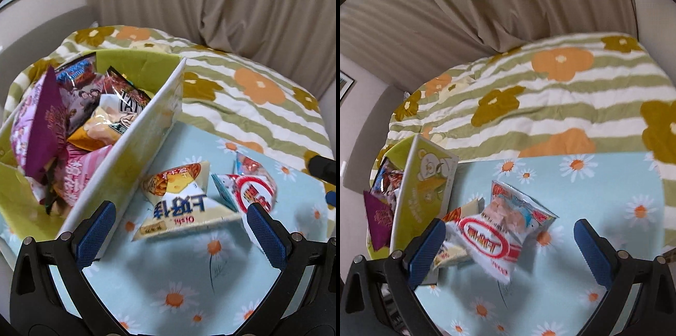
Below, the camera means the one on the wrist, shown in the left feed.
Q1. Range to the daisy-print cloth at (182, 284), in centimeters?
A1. 18.2 cm

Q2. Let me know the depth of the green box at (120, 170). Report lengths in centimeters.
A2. 15.3 cm

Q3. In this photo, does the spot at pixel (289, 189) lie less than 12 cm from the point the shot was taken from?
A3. nope

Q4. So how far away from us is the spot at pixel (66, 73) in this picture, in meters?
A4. 0.178 m

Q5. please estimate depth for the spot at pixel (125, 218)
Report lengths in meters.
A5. 0.224 m

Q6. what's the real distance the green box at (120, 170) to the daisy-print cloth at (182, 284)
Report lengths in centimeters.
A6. 17.7 cm

